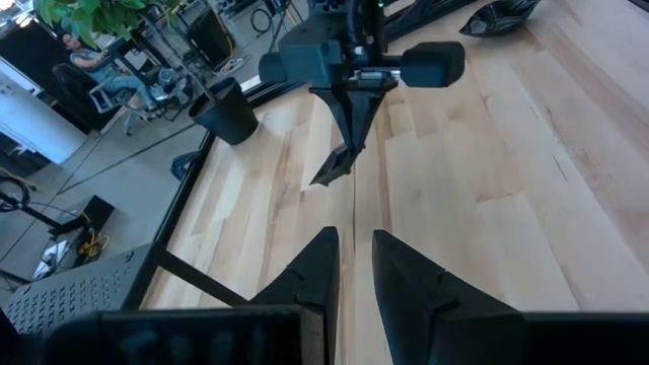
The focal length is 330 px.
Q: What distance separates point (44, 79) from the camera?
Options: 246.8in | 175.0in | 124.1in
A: 175.0in
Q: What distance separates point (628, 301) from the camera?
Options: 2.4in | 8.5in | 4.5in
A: 8.5in
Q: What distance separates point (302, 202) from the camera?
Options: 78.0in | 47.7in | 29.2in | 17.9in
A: 17.9in
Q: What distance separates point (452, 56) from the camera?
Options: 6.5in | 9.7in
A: 9.7in
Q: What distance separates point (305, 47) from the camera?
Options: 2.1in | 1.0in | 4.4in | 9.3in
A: 9.3in
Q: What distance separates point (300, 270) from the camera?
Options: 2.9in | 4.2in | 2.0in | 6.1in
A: 2.9in
